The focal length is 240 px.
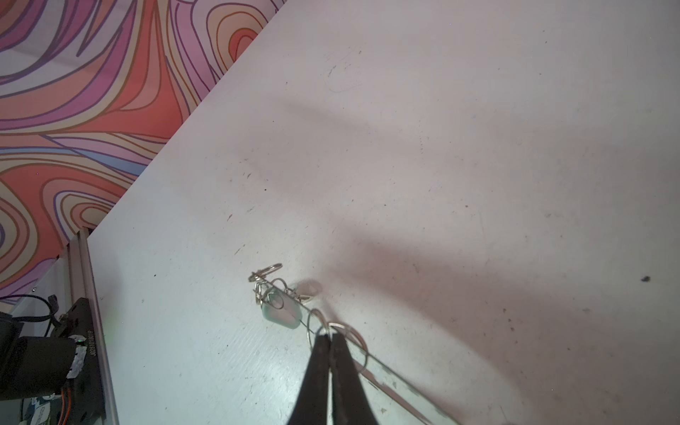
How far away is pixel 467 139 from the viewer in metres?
0.232

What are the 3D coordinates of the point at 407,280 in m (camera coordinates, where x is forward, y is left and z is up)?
(0.201, -0.069, -0.054)

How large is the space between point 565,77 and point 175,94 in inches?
26.35

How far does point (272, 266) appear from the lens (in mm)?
266

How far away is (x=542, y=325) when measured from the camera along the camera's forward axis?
155 mm

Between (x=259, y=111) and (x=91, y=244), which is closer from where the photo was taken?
(x=259, y=111)

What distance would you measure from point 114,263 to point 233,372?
1.077 ft

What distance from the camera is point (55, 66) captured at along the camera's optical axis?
0.416m

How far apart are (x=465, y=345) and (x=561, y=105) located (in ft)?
0.693

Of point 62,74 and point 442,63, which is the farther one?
point 62,74

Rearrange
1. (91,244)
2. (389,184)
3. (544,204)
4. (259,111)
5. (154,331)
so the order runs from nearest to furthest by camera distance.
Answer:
(544,204) < (389,184) < (154,331) < (259,111) < (91,244)

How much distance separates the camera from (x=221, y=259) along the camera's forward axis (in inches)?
11.95

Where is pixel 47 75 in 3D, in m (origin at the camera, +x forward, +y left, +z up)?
(0.415, 0.488, 0.226)

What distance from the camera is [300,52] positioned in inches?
17.63

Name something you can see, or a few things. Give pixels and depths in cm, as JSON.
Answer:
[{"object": "keys", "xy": [282, 311], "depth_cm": 23.7}]

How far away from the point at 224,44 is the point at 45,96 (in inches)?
13.77

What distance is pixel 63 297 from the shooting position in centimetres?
42.8

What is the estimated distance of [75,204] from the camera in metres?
0.502
